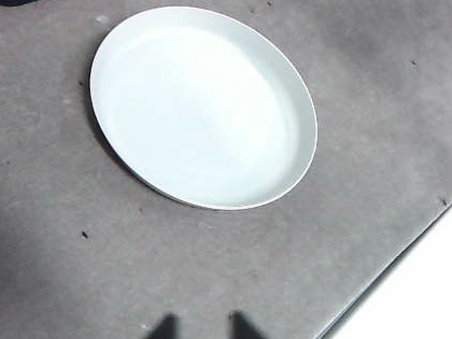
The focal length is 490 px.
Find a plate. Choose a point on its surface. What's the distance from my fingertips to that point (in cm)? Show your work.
Where the fingertips would meet: at (208, 326), depth ≈ 12.3 cm
Plate: at (202, 107), depth ≈ 39.8 cm
Forward = object depth − fingertip depth = 39.8 − 12.3 = 27.5 cm
Right of the fingertips ≈ -0.3 cm
Down from the fingertips ≈ -11.3 cm
Total distance = √(forward² + right² + down²) = √(27.5² + (-0.3)² + (-11.3)²) = 29.7 cm
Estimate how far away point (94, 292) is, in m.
0.31
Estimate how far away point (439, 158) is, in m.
0.47
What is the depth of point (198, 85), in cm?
40.4
